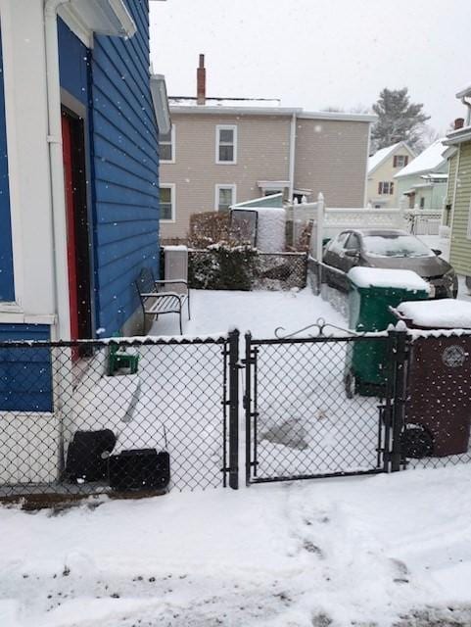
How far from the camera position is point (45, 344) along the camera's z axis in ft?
11.1

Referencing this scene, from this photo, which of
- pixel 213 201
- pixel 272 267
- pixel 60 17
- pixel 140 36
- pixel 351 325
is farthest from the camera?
pixel 213 201

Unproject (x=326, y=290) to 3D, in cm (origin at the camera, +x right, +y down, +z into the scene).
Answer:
(185, -47, 1105)

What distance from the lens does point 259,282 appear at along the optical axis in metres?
13.1

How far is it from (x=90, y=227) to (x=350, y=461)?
3.10 meters

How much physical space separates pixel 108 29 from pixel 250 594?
4.60 meters

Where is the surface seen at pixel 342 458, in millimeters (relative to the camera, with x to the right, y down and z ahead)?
(832, 1125, 4250)

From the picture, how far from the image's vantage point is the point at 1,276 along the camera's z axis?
3.59 m

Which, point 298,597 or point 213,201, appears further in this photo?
point 213,201

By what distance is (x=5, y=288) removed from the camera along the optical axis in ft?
11.8

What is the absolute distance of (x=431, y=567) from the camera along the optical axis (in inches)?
115

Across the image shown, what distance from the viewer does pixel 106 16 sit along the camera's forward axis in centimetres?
440

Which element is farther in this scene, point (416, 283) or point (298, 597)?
point (416, 283)

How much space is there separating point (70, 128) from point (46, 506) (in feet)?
10.5

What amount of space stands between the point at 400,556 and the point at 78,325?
11.3 feet

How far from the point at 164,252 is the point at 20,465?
7991mm

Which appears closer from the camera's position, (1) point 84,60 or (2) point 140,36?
(1) point 84,60

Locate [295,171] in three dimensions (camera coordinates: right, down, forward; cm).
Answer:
(256, -606, 2338)

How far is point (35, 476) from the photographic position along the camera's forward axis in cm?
367

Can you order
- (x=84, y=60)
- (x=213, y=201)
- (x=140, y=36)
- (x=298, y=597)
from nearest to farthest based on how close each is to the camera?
(x=298, y=597) → (x=84, y=60) → (x=140, y=36) → (x=213, y=201)

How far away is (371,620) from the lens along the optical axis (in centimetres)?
255

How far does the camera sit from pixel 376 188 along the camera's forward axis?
46.9 m

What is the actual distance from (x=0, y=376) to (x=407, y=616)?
2.82m
